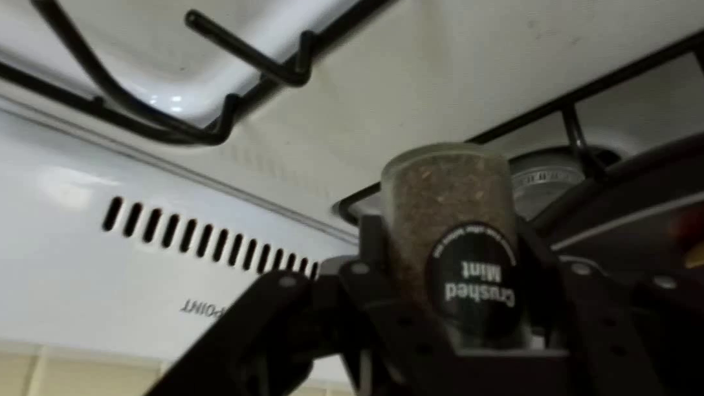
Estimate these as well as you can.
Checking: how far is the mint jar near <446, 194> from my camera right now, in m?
0.146 m
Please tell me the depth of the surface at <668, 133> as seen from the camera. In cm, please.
27.3 cm
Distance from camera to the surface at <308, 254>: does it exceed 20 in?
nope
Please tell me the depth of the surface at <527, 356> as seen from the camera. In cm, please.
9.6 cm
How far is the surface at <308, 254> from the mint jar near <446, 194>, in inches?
8.3 in
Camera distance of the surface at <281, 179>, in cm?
29.6 cm
